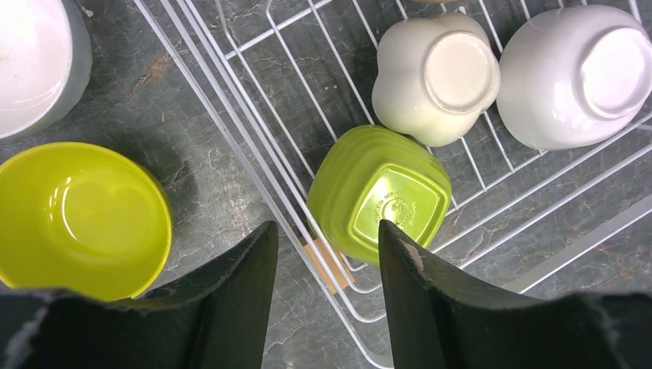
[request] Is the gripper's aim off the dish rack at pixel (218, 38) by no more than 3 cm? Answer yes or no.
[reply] No
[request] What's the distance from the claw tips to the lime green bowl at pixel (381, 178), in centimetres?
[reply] 7.4 cm
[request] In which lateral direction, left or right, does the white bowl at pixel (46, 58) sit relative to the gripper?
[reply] Left
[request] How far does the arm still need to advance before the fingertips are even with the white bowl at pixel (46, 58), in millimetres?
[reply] 134 mm
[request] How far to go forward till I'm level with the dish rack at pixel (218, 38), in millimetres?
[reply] 165 mm
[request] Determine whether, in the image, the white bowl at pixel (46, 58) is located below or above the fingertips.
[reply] Above
